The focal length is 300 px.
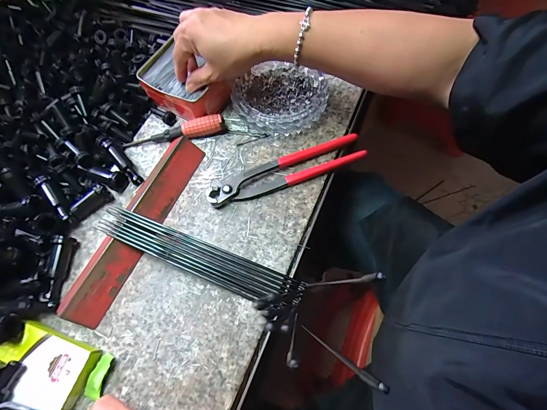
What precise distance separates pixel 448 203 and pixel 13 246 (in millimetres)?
1392

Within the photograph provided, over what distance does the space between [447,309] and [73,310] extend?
1.200ft

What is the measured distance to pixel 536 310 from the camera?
20.8 centimetres

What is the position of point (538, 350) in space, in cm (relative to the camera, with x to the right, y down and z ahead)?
(16.7, 9.2, 19.2)

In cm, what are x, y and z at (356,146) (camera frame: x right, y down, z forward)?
(33.4, -23.6, 122.7)

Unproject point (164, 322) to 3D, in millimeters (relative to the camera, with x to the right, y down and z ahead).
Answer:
(-113, 121, 315)

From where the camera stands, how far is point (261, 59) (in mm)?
325

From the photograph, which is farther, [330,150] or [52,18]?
[52,18]

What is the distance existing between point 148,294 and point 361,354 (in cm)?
41.6

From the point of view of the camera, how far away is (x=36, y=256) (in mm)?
333

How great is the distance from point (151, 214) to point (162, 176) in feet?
0.149

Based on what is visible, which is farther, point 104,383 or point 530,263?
point 104,383

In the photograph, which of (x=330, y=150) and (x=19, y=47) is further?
(x=19, y=47)

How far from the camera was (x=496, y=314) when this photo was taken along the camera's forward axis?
235 mm

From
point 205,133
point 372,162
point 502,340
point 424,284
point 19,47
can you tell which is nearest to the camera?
point 502,340

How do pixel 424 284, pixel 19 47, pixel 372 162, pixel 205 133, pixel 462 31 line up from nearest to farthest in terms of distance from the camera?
pixel 462 31 < pixel 424 284 < pixel 205 133 < pixel 19 47 < pixel 372 162

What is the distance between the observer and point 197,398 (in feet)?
0.940

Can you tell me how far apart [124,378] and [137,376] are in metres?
0.012

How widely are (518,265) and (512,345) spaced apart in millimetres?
60

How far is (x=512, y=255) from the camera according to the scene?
0.786 ft

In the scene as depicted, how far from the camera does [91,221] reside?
36.6cm

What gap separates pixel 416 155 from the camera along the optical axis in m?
1.240

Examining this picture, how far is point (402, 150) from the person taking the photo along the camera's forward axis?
1235 millimetres
